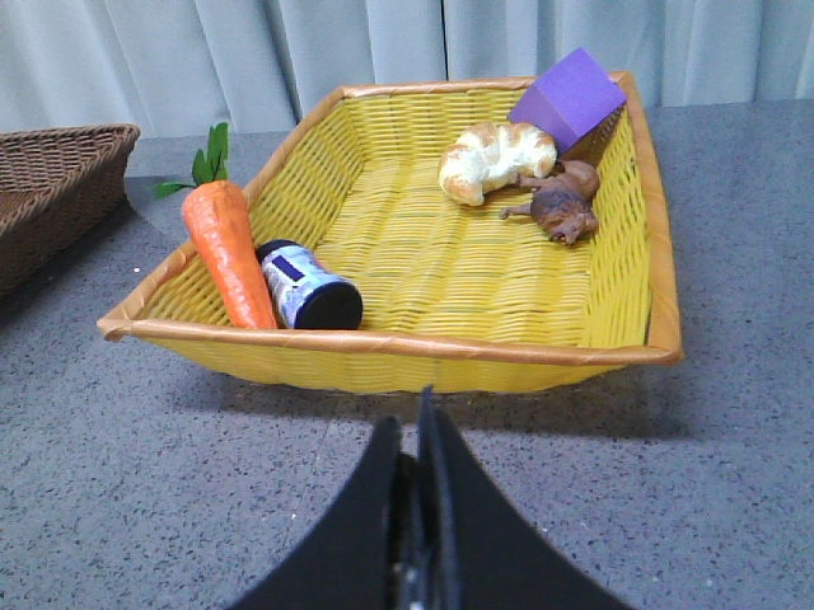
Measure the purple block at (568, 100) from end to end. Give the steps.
True size ≈ 6.8 cm
Opposite edges: (538, 128), (603, 70)
Apparent size = √((603 - 538)² + (128 - 70)²) = 87 px
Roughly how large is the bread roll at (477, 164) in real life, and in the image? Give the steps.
True size ≈ 9.6 cm
Opposite edges: (438, 182), (548, 133)
Apparent size = √((548 - 438)² + (182 - 133)²) = 120 px
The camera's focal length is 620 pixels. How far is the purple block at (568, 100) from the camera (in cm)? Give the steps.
Depth = focal length · true size / apparent size = 620 · 6.8 / 87 = 48.5 cm
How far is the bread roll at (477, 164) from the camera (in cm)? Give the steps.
Depth = focal length · true size / apparent size = 620 · 9.6 / 120 = 49.6 cm
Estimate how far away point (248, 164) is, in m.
0.702
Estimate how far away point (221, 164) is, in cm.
42.7
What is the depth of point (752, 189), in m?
0.518
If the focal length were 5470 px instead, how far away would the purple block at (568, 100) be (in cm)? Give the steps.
Depth = focal length · true size / apparent size = 5470 · 6.8 / 87 = 427.5 cm
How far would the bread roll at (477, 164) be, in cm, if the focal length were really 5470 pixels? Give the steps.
Depth = focal length · true size / apparent size = 5470 · 9.6 / 120 = 437.6 cm
